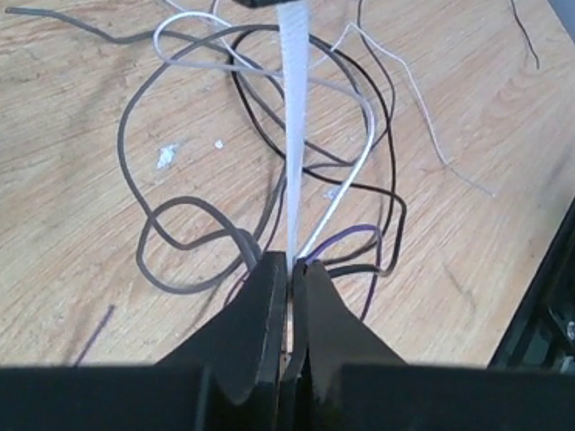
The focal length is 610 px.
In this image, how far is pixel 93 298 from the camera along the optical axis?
0.911 ft

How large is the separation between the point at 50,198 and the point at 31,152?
23 millimetres

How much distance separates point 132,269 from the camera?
29.3 centimetres

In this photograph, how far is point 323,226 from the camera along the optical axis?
14.71 inches

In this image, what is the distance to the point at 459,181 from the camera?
47.1cm

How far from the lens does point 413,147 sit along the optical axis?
0.449 metres

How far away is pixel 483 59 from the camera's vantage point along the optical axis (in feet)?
1.784

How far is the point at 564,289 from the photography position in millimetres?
496

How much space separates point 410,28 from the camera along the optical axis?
1.606 ft

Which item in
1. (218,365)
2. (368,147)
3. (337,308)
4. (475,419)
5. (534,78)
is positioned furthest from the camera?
(534,78)

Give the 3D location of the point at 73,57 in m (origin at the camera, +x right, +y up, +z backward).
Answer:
(-0.109, 0.080, -0.305)

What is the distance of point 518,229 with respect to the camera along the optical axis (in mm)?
500

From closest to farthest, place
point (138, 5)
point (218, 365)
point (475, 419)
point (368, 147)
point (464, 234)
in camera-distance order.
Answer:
point (475, 419), point (218, 365), point (138, 5), point (368, 147), point (464, 234)

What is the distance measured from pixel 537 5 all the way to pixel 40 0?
532mm

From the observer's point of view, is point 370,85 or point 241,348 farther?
point 370,85

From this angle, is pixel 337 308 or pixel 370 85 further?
pixel 370 85

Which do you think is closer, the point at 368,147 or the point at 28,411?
the point at 28,411

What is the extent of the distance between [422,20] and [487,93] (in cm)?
8.9

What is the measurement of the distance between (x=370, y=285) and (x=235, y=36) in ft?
0.581

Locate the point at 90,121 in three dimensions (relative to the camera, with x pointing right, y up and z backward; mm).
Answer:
(-99, 47, -302)

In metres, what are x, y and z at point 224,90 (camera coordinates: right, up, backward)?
(-0.037, 0.074, -0.358)

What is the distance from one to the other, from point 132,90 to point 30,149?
66mm

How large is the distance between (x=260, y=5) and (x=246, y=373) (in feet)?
0.147
